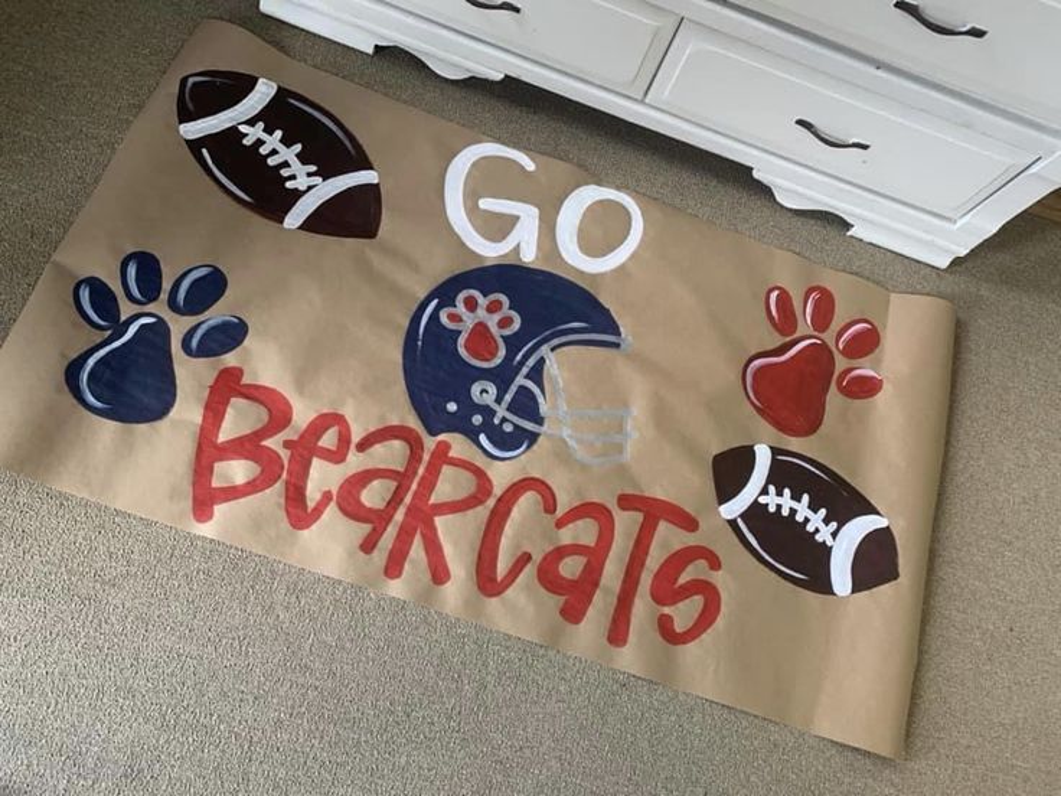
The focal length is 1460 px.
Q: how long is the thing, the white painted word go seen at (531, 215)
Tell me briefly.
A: 1.3 feet, roughly.
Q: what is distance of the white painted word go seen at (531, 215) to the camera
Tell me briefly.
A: Maybe 9.3 feet.
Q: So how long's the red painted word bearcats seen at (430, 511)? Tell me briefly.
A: 3.1 feet or so.
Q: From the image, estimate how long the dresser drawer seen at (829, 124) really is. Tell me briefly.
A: 2.2 feet end to end.
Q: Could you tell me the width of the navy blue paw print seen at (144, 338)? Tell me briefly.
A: Approximately 1.1 feet.
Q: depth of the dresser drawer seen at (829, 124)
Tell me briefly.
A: It's 8.9 feet away.
